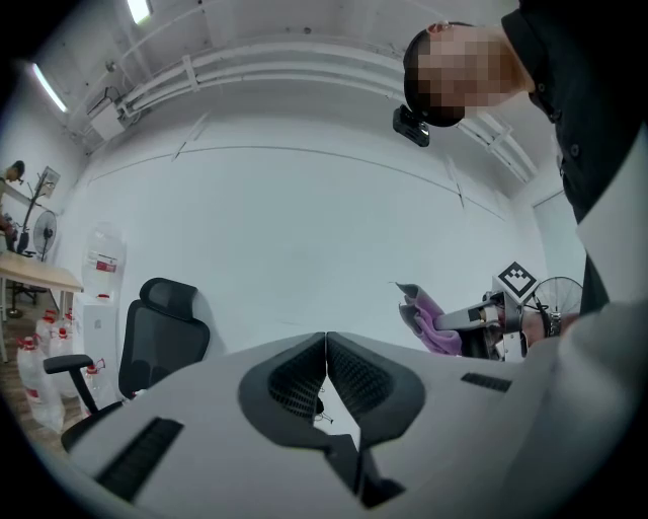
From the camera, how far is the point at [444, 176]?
106.4 cm

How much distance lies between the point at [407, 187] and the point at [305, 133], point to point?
91.6 cm

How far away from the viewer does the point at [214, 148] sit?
94.6 cm

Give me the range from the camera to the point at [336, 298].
73.2 cm

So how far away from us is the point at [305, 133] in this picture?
103.8 cm

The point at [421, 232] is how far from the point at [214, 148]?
172.2 cm

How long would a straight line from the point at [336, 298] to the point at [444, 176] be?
143.2 cm

